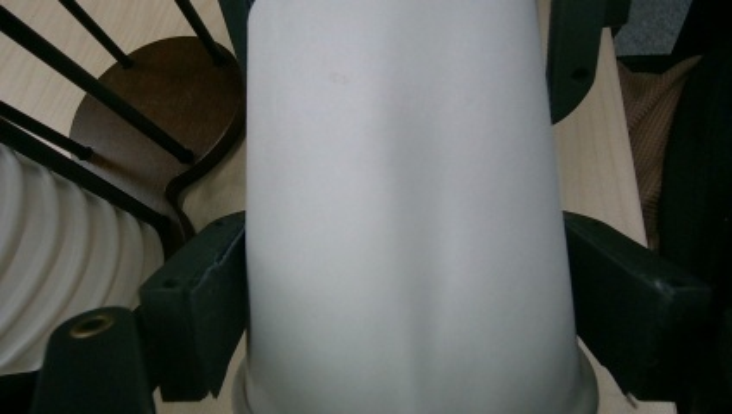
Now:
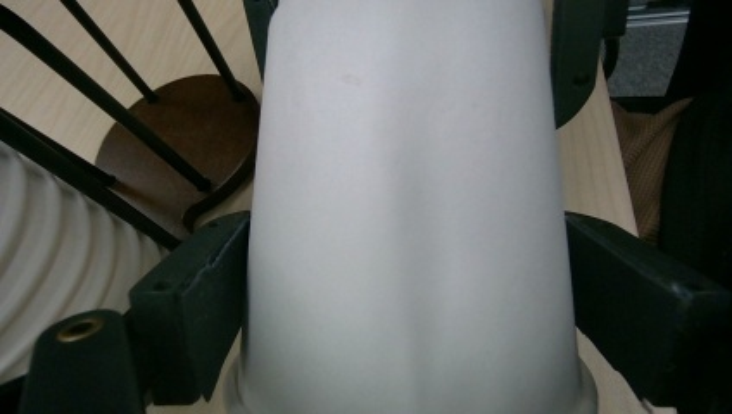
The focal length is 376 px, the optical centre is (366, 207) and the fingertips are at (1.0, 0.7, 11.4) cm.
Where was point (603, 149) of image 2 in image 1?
[607, 112]
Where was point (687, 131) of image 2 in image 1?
[695, 92]
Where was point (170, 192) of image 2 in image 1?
[150, 164]
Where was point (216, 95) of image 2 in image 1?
[195, 59]
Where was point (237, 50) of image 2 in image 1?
[216, 9]
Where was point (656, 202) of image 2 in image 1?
[659, 167]
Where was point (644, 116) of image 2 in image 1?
[650, 76]
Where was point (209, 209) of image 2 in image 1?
[193, 181]
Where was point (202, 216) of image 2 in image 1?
[186, 189]
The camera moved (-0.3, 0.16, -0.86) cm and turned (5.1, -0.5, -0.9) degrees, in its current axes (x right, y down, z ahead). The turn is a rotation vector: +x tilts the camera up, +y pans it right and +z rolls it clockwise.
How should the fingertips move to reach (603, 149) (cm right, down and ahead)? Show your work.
In image 1: (607, 112)
Lens distortion: small
Without the rotation = (607, 112) rotated by (-5.1, 0.5, 0.9) degrees = (608, 150)
Shift in x = 608 − 603 = 5 px, too small to triangulate
Depth ≈ 19.0 cm
Right of the camera = (x − centre x) × depth ÷ focal length = (603 − 366) × 19.0 ÷ 376 = 12.0 cm
Down from the camera = (y − centre y) × depth ÷ focal length = (149 − 207) × 19.0 ÷ 376 = -2.9 cm
Offset = (right, down, depth) − fingertips = (12.0, -2.9, 19.0) − (1.0, 0.7, 11.4) = (11.0, -3.6, 7.6) cm
Would the fingertips close on that exact spot? no
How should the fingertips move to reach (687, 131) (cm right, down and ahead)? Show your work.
In image 1: (695, 92)
Lens distortion: small
Without the rotation = (695, 92) rotated by (-5.1, 0.5, 0.9) degrees = (695, 132)
Shift in x = 695 − 687 = 8 px, too small to triangulate
Depth ≈ 23.3 cm
Right of the camera ≈ 20.2 cm
Down from the camera ≈ -4.7 cm
Offset = (right, down, depth) − fingertips = (20.2, -4.7, 23.3) − (1.0, 0.7, 11.4) = (19.2, -5.4, 11.9) cm
Would the fingertips close on that exact spot? no
